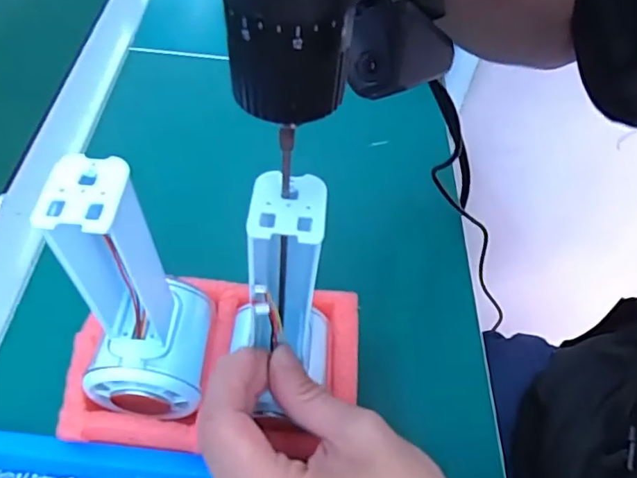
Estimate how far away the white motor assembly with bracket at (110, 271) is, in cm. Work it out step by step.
Endpoints: (79, 153), (163, 419)
True size ≈ 12.5 cm
Size in the image = √((163 - 79)² + (419 - 153)²) = 279 px
Focal length ≈ 530 px
Distance = focal length · true size / size in the image = 530 · 12.5 / 279 = 23.7 cm
